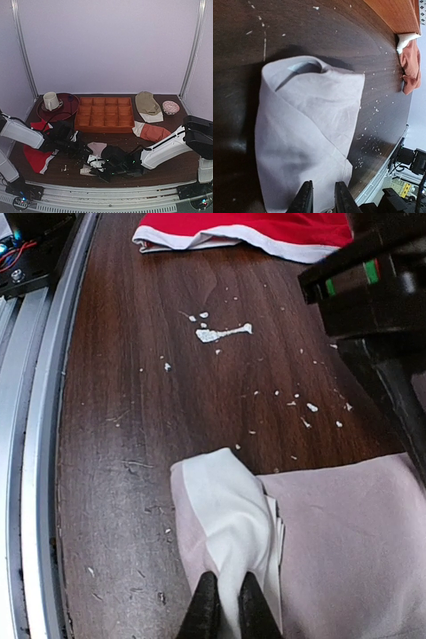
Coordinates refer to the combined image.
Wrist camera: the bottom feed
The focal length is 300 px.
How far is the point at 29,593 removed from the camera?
0.104 metres

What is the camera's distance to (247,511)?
0.327ft

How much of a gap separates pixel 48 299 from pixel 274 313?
0.537 feet

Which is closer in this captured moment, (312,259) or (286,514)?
(286,514)

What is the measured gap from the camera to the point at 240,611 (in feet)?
0.257

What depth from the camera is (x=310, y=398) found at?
144 millimetres

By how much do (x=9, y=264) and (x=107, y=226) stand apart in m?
0.103

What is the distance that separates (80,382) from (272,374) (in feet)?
0.340

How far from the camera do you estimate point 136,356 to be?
160mm

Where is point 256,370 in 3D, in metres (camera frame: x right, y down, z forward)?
(0.022, -0.029, 0.153)

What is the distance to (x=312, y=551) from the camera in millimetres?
104

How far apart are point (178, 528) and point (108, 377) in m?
0.090

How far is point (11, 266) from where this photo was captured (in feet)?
0.650

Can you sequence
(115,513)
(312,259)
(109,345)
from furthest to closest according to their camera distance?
(312,259) → (109,345) → (115,513)

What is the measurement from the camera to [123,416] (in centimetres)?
14.3

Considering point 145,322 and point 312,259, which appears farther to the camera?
point 312,259

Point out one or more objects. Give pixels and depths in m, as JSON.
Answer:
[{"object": "white waistband", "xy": [230, 523], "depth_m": 0.097}]

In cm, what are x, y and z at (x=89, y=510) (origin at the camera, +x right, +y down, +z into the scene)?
(-5.5, 3.7, 12.3)
